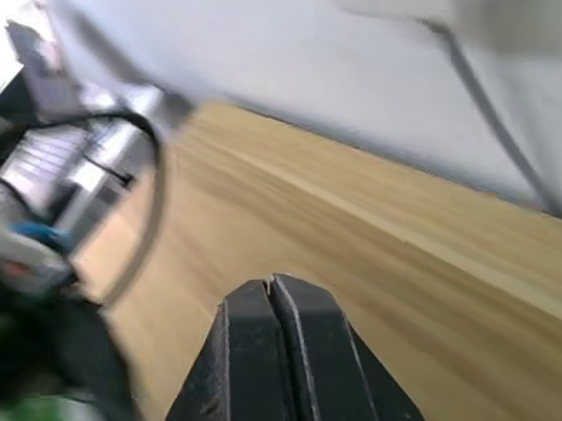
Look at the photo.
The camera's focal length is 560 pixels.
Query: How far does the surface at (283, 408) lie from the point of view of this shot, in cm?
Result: approximately 6.5 centimeters
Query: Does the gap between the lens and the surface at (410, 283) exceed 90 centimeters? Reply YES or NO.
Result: NO
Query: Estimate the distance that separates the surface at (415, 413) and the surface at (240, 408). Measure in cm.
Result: approximately 2.2 centimeters
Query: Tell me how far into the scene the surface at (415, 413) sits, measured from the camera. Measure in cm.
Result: approximately 7.0 centimeters
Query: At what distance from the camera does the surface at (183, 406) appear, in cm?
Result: approximately 6.8 centimeters
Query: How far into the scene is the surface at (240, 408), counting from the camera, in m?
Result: approximately 0.064 meters
